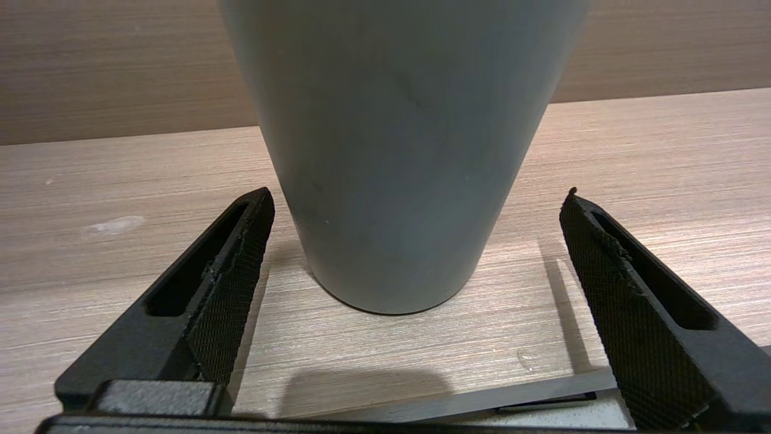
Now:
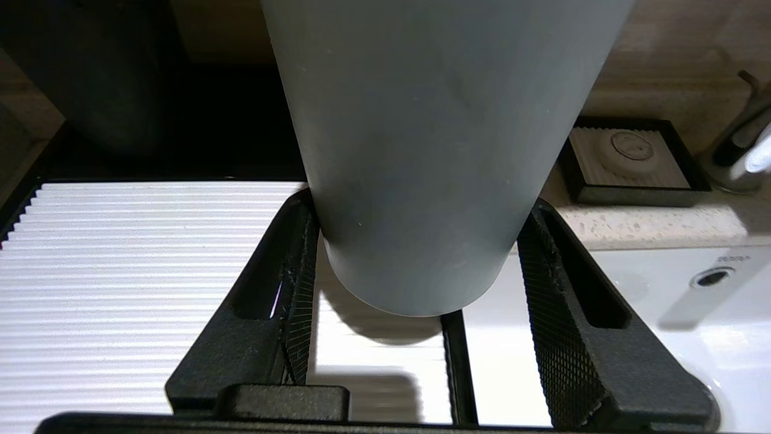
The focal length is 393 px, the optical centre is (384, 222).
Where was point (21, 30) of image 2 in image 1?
out of view
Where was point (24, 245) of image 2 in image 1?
out of view
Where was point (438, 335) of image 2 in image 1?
out of view
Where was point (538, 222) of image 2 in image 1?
on the gripper
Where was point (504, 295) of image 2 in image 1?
out of view
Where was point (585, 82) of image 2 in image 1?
on the gripper
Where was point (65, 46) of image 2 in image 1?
out of view
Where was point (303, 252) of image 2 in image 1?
on the gripper
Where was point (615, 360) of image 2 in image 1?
on the gripper
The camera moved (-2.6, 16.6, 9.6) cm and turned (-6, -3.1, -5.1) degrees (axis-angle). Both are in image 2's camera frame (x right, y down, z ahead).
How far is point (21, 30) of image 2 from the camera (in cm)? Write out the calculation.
In image 1: out of view, so can't triangulate
Estimated depth ≈ 15.3 cm
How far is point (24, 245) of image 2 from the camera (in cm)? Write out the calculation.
In image 1: out of view, so can't triangulate
Estimated depth ≈ 18.4 cm
